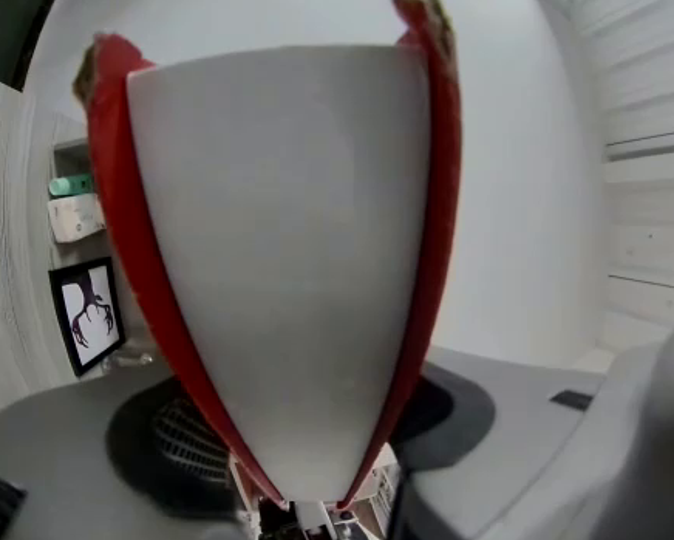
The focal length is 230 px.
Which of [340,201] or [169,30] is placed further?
[169,30]

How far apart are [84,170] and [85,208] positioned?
82 millimetres

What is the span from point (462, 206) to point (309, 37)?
0.547m

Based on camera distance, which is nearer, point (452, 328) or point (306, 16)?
point (306, 16)

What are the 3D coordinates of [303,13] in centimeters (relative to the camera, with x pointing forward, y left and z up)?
(33.6, 4.6, 58.0)

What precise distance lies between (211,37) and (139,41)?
0.177 meters

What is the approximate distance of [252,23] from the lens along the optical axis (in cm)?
31.3

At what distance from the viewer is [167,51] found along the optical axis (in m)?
0.275

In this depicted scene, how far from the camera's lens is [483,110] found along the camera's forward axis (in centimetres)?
52.5

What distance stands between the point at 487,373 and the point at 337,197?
0.932 m

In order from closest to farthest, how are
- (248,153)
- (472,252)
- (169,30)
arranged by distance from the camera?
1. (248,153)
2. (169,30)
3. (472,252)

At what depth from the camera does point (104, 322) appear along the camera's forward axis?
1.031ft

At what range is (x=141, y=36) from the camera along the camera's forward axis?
238 mm

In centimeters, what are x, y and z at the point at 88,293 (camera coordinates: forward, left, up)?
(28.0, 43.3, -6.5)

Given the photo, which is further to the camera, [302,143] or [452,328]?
[452,328]

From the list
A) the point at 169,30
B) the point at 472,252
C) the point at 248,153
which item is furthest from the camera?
the point at 472,252

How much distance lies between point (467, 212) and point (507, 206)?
172 mm

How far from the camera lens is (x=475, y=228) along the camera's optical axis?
589 mm

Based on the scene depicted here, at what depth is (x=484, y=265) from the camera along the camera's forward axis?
62.4 cm

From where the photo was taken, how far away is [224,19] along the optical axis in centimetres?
29.0

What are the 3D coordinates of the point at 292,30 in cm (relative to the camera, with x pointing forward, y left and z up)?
(34.2, 7.3, 52.2)

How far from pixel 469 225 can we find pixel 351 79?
652mm

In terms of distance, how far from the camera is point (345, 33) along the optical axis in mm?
375
